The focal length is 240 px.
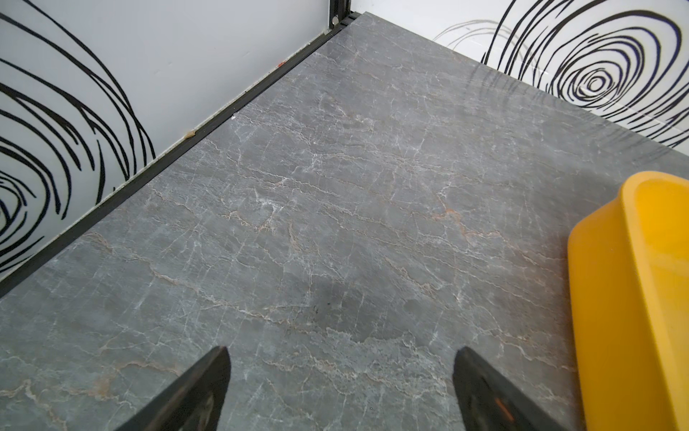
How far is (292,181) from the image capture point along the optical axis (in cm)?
24.7

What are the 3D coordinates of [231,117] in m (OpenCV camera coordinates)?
(-0.128, -0.108, 0.278)

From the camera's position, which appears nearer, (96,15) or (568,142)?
(96,15)

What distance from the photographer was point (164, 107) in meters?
0.281

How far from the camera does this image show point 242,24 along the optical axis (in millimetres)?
316

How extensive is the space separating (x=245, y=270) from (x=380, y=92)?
0.271 meters

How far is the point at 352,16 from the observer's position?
459 millimetres

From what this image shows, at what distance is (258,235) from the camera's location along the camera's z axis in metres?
0.216

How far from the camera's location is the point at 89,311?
17.7 cm

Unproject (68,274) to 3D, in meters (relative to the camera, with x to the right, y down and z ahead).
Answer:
(-0.213, 0.041, 0.187)

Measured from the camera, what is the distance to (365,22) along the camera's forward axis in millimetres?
407

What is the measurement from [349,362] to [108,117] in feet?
1.030

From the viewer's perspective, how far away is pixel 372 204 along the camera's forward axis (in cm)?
24.3

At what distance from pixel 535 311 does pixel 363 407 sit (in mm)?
167

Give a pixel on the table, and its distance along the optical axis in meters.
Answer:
(336, 187), 0.248 meters

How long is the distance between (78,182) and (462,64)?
0.514m

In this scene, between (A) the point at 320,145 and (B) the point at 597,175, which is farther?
(B) the point at 597,175

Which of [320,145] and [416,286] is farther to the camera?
[320,145]
